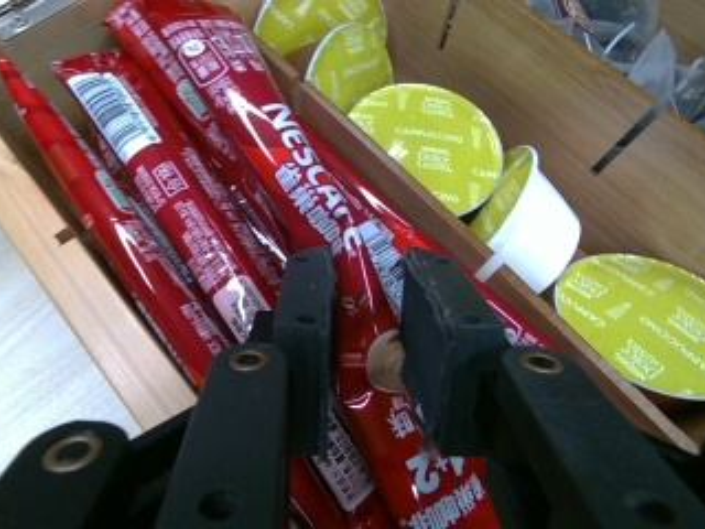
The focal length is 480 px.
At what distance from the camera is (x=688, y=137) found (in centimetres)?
13.2

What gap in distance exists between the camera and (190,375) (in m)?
0.097

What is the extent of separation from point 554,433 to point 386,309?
4.3 cm

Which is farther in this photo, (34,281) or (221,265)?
(34,281)

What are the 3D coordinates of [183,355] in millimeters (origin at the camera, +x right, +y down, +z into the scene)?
(-35, 19, 98)

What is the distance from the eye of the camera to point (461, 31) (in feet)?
0.537

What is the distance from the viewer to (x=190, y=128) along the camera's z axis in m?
0.131

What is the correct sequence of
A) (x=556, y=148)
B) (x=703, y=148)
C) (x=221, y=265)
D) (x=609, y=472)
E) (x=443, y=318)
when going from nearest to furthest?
(x=609, y=472)
(x=443, y=318)
(x=221, y=265)
(x=703, y=148)
(x=556, y=148)

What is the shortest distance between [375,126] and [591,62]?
64 millimetres

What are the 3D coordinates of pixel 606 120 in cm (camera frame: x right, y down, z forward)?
(7.6, -4.3, 14.6)

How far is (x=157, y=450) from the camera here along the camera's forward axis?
63 mm

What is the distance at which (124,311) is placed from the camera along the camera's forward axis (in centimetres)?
10.0

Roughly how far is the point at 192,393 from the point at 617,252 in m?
0.150

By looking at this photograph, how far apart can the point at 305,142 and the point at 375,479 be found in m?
0.081

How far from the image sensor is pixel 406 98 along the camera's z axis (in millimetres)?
163

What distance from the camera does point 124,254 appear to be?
102mm

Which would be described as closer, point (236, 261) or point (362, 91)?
point (236, 261)
